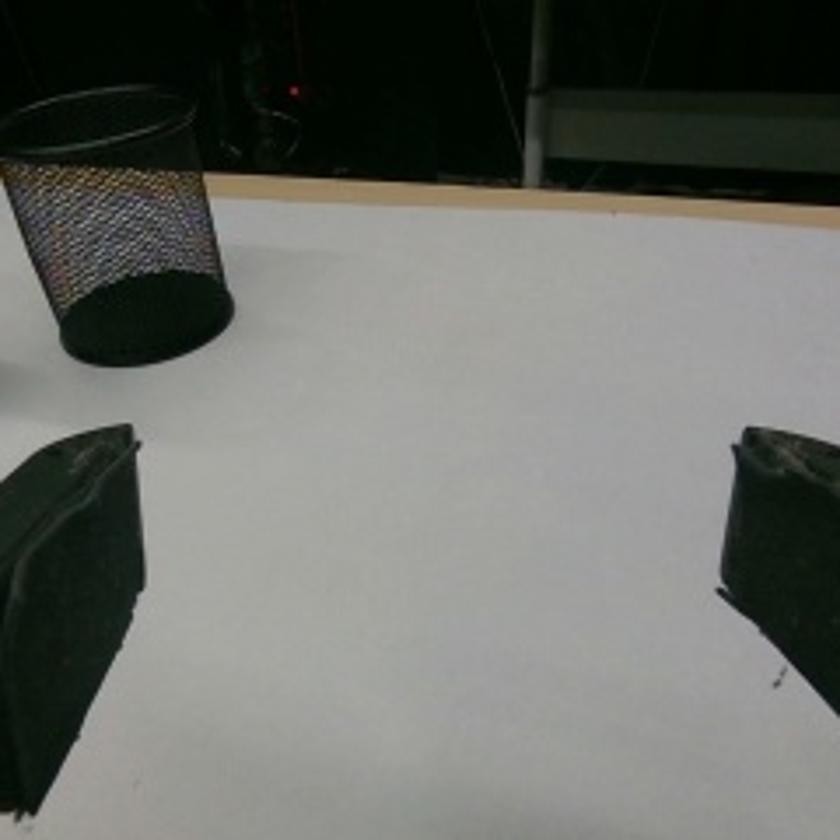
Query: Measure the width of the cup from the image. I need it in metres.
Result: 0.076 m
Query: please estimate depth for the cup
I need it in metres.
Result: 0.279 m
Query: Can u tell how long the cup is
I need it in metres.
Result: 0.127 m
